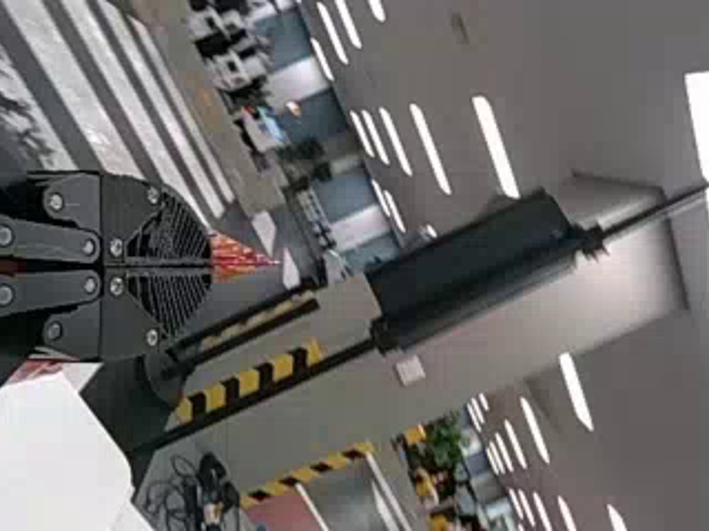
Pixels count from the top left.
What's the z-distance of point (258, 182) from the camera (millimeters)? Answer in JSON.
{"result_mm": 7071}
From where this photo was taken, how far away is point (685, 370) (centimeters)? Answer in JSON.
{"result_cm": 287.0}
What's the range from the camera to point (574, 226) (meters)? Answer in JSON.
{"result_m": 1.658}
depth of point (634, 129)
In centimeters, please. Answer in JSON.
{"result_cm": 234.6}
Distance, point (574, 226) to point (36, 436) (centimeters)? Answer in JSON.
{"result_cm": 161.5}
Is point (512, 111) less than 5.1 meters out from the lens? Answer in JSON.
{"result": true}
